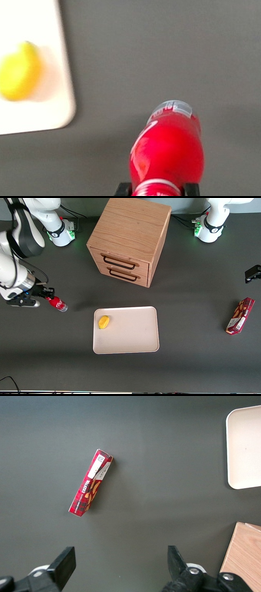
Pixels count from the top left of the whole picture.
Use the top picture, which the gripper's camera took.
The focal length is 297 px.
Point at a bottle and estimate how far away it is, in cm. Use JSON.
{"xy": [167, 157], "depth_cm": 16.4}
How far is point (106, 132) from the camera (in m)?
0.436
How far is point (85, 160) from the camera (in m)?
0.442
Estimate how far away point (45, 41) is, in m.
0.421
